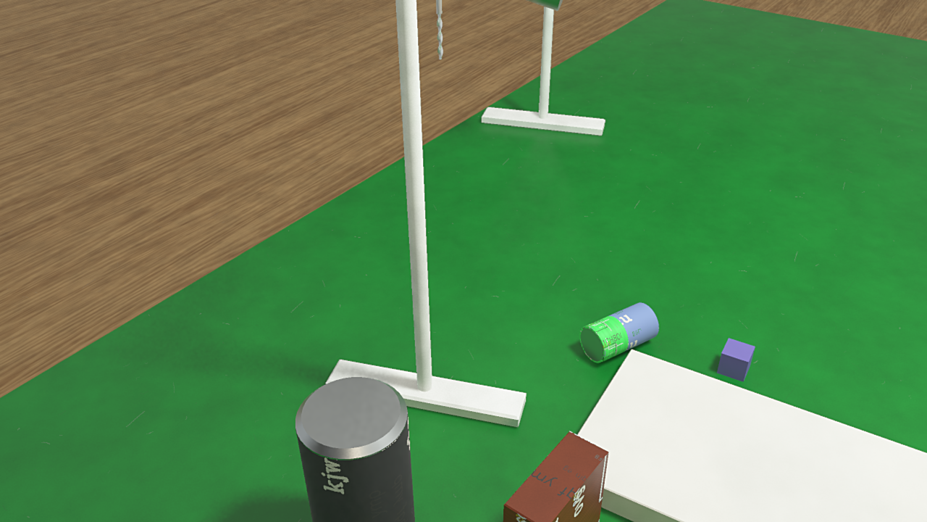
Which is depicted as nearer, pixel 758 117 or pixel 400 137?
pixel 758 117

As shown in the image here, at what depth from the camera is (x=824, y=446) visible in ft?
1.89

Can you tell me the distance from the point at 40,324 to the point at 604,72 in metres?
1.29

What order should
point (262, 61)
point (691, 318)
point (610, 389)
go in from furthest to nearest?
point (262, 61), point (691, 318), point (610, 389)

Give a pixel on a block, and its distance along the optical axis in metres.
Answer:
(736,359), 0.656 metres

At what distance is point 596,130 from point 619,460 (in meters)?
0.56

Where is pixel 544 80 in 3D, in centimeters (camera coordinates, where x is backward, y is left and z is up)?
(-102.5, -10.3, 23.0)

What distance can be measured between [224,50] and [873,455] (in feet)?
9.51

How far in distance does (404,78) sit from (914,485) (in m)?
0.44

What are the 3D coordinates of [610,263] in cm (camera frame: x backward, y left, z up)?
(-80.4, -14.7, -0.3)

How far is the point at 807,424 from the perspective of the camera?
0.59 m

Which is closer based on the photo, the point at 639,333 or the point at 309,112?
the point at 639,333

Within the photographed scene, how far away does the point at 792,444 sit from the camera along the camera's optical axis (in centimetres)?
57.9

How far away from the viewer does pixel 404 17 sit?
1.535ft

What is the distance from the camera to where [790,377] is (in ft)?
2.19

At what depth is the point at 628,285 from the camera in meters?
0.77

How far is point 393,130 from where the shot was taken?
2.46 m

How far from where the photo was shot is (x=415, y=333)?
1.998 ft
